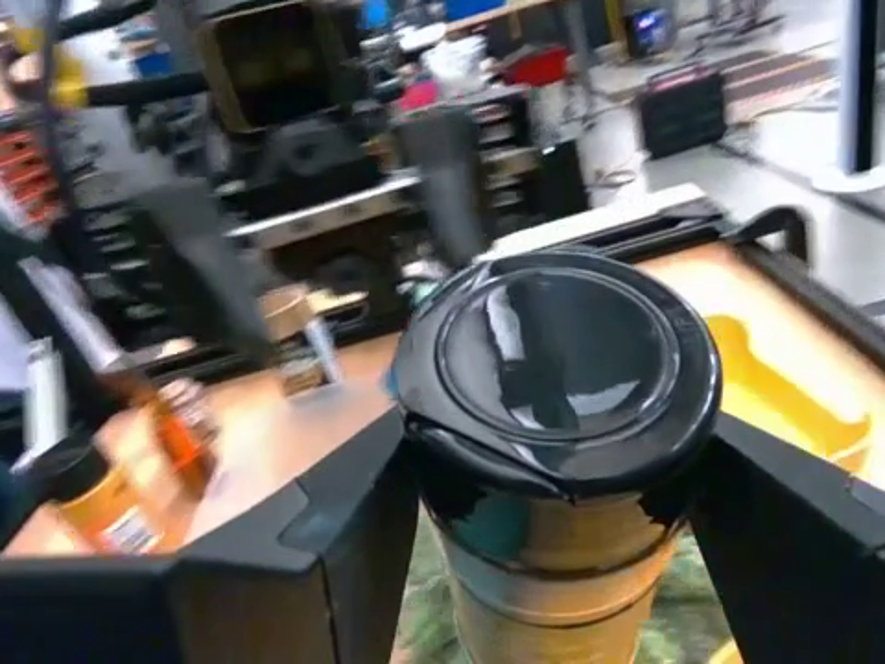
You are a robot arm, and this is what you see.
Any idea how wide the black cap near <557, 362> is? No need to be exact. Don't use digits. Four centimetres
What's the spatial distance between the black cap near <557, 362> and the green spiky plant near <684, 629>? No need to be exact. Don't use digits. Seventeen centimetres
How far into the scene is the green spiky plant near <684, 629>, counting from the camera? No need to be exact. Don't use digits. Twenty centimetres
